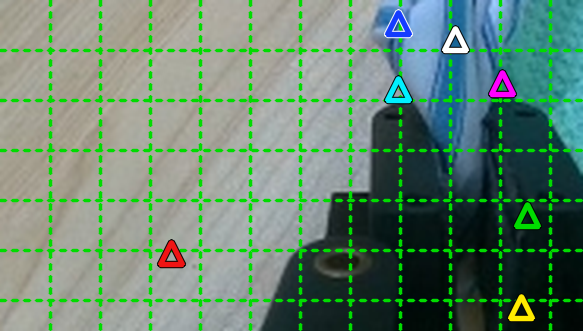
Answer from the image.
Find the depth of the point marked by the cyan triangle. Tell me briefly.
It's roughly 120 mm from the lens.
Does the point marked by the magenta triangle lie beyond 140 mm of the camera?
no
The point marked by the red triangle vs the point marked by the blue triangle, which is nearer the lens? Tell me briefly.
Pretty sure it's the point marked by the blue triangle.
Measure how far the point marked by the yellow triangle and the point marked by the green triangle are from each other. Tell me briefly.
It comes to 11 mm.
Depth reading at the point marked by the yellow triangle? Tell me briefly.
Roughly 75 mm.
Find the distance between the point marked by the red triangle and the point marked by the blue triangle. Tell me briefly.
Around 60 mm, point to point.
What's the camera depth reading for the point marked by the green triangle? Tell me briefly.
It's 72 mm away.
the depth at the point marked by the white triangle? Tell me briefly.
Roughly 86 mm from the viewpoint.
